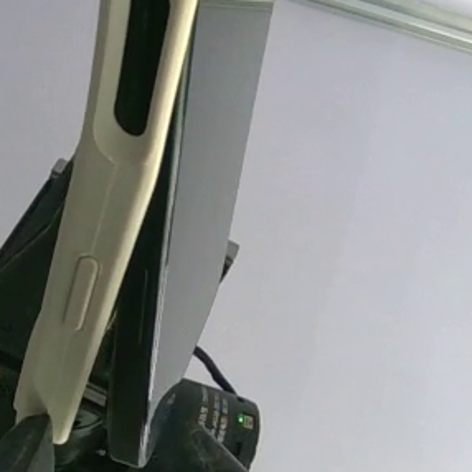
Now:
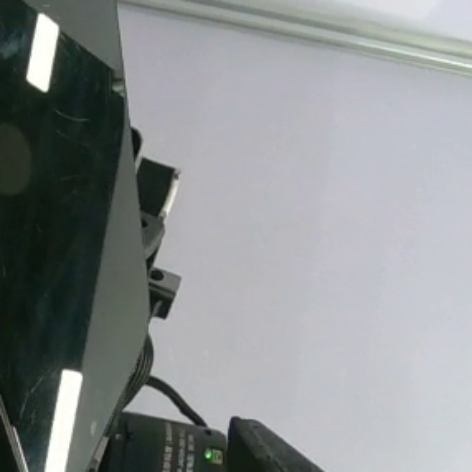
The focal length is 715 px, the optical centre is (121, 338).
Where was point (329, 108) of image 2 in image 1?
[375, 89]
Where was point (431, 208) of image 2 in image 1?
[468, 202]
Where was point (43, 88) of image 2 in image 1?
moved
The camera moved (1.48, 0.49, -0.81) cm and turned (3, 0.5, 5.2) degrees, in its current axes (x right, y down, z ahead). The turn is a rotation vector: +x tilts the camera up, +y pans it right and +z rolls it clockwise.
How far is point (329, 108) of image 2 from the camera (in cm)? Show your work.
In image 1: (375, 89)
Lens distortion: small
With the camera's turn undone = (375, 89) rotated by (-3, -0.5, -5.2) degrees = (342, 110)
Shift in x = 342 − 329 = 13 px
Pixels from centre = 342 − 121 = 221 px
Depth = (focal length × move right − pixels from centre × move ahead) ÷ shift = (715 × 1.48 − 221 × (-0.81)) ÷ 13 = (1058.2 − (-179.01)) ÷ 13 = 1237.21 ÷ 13 = 95.2 cm
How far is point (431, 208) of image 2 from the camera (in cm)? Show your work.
In image 1: (468, 202)
Lens distortion: small
With the camera's turn undone = (468, 202) rotated by (-3, -0.5, -5.2) degrees = (445, 211)
Shift in x = 445 − 431 = 14 px
Pixels from centre = 445 − 121 = 324 px
Depth = (focal length × move right − pixels from centre × move ahead) ÷ shift = (715 × 1.48 − 324 × (-0.81)) ÷ 14 = (1058.2 − (-262.44)) ÷ 14 = 1320.64 ÷ 14 = 94.3 cm
